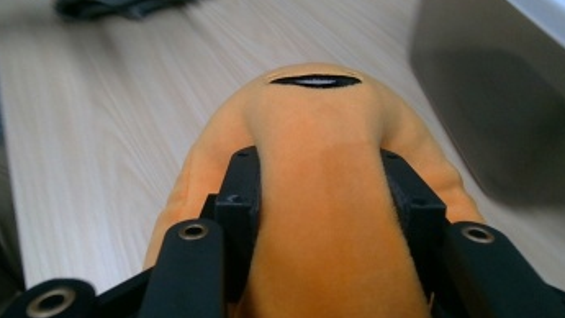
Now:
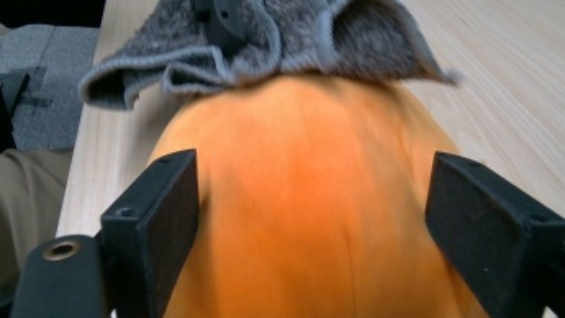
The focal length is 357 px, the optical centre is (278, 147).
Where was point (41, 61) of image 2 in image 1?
out of view
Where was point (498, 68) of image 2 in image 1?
[305, 4]
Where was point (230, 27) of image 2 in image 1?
moved
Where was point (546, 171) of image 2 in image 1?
[329, 58]
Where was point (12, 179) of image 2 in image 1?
out of view
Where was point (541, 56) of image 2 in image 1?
out of view
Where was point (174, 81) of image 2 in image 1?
moved
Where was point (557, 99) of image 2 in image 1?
[342, 16]
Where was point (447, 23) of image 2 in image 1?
out of view
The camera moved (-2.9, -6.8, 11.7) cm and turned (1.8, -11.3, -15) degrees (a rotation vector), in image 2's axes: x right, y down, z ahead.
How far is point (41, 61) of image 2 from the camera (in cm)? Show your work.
Match in image 1: out of view, so can't triangulate
Depth ≈ 136.3 cm
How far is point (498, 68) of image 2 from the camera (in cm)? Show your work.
Match in image 1: (305, 4)
Lens distortion: small
Without the rotation = (305, 4) rotated by (-1.8, 11.3, 15) degrees = (413, 32)
Shift in x = 413 - 498 = -85 px
Pixels from centre = 413 - 278 = 135 px
Depth = (focal length × move right - pixels from centre × move ahead) / shift = (357 × (-2.9) - 135 × 11.7) / (-85) = (-1035.3 - 1579.5) / (-85) = -2614.8 / (-85) = 30.8 cm
